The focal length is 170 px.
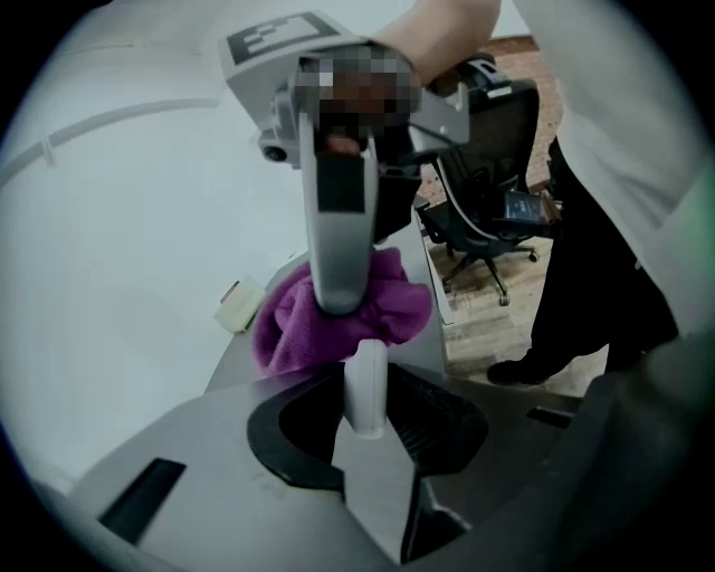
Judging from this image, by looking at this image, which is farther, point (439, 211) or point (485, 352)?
point (439, 211)

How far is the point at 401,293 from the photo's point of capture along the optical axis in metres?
0.102

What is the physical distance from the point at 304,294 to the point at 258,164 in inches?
56.18

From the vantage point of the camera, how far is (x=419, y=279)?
9.83 inches

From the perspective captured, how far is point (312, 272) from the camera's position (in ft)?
0.292

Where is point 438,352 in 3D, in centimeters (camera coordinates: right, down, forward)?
(8.1, 7.3, 16.0)

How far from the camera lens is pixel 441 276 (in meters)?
1.146

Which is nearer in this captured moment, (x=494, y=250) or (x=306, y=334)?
(x=306, y=334)

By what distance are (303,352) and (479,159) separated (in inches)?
30.05

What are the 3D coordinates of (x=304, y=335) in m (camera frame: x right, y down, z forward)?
(-0.034, 0.032, 0.095)

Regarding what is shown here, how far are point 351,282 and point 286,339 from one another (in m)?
0.052

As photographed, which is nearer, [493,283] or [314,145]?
[314,145]

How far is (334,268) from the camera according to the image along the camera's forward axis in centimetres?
8.6

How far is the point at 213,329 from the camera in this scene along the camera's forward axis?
0.554 m

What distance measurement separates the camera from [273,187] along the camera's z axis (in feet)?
3.425

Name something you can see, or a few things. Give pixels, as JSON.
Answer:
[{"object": "remote control", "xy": [365, 385]}]

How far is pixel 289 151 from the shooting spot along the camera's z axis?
109 millimetres

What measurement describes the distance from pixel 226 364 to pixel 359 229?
0.689 m
